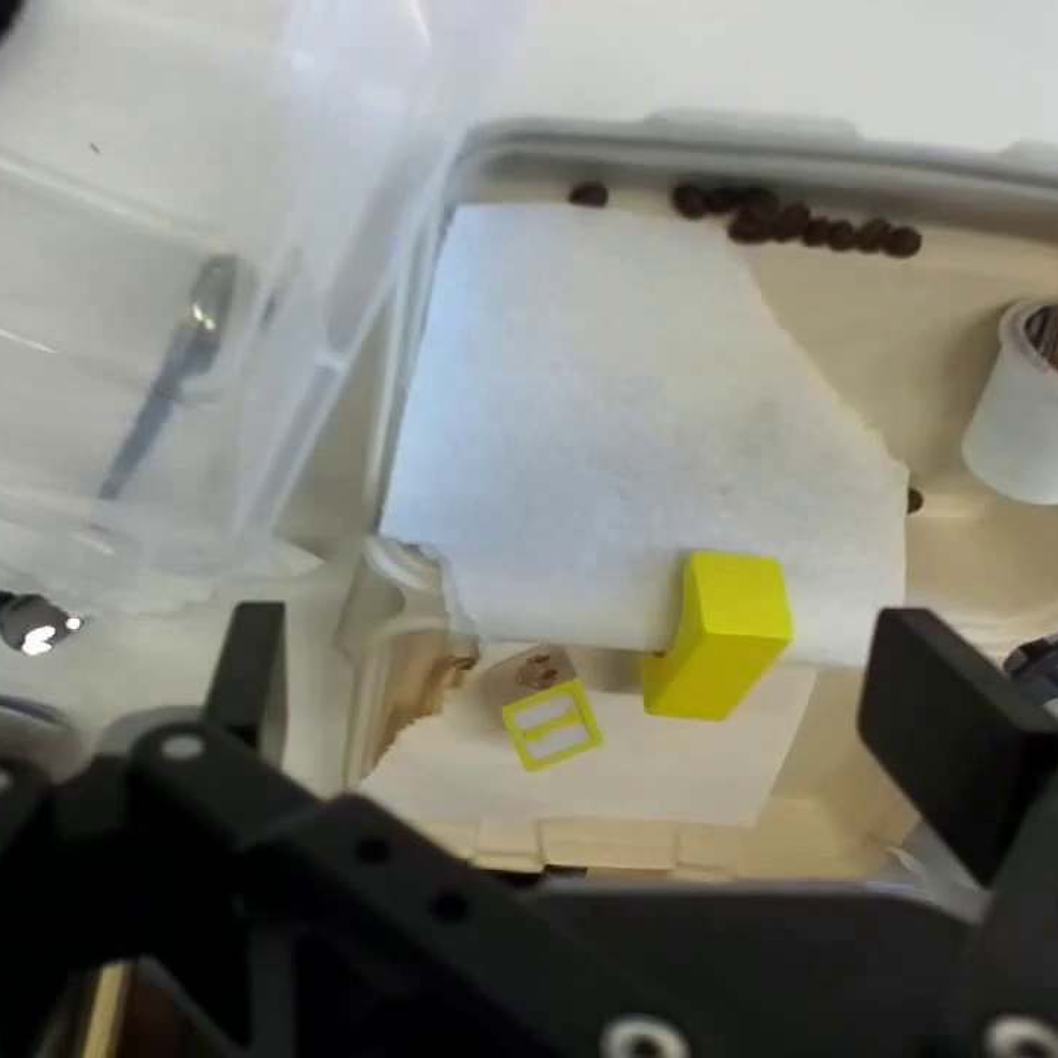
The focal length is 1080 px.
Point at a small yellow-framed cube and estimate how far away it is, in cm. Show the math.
Position in the image: (553, 723)
Edges: (513, 741), (591, 710)
Apparent size = √((591 - 513)² + (741 - 710)²) = 84 px
Actual size ≈ 3.3 cm
Depth = focal length · actual size / apparent size = 1080 · 3.3 / 84 = 42.4 cm
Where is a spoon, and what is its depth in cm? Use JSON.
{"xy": [162, 382], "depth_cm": 34.1}
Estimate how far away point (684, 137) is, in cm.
27.2
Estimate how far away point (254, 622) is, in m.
0.146
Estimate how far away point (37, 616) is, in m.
0.389
